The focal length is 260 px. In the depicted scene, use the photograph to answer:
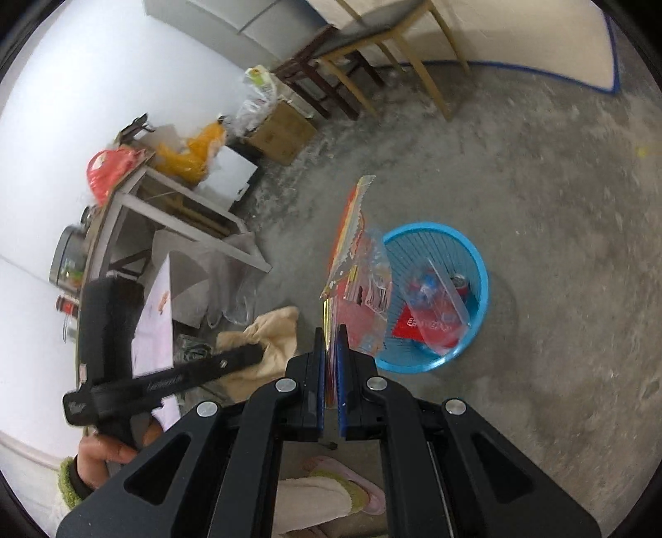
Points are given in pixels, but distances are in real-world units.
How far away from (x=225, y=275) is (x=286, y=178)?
0.598 m

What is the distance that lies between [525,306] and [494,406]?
8.43 inches

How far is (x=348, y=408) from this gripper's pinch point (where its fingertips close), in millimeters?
60

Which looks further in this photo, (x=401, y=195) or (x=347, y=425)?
(x=401, y=195)

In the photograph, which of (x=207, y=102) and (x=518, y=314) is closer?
(x=518, y=314)

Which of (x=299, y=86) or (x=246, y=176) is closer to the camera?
(x=299, y=86)

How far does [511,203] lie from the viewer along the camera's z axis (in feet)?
1.612

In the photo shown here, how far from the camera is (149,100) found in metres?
1.235

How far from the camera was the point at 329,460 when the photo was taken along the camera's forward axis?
0.562 meters

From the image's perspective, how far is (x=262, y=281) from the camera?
42.79 inches

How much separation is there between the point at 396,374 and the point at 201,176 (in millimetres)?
1572

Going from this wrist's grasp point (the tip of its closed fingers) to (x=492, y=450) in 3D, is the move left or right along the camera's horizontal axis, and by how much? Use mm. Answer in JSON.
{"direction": "right", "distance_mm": 43}

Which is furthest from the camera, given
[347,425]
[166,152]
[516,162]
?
[166,152]

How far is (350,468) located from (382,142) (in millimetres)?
1098

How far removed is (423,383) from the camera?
1.662 ft

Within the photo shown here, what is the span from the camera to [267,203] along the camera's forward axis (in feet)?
4.364

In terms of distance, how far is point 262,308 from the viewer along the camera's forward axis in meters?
1.022

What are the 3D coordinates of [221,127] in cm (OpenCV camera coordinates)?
(-76.6, -105.4, 150.3)

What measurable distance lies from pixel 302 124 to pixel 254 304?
97.6 cm

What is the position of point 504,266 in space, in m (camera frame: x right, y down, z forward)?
(0.391, -0.018, 0.468)

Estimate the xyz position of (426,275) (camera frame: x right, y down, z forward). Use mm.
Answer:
(205, 2, 504)

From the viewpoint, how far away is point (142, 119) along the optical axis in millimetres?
1189

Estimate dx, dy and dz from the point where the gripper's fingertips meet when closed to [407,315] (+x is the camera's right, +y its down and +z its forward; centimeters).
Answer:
(16.8, 5.1, 38.9)

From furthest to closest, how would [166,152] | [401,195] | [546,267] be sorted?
[166,152]
[401,195]
[546,267]

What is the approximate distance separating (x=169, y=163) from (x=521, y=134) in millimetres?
1840

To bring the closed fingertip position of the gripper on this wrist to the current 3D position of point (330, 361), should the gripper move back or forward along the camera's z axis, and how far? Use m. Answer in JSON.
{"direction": "back", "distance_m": 0.031}

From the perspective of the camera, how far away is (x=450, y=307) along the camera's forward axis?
44.6 centimetres
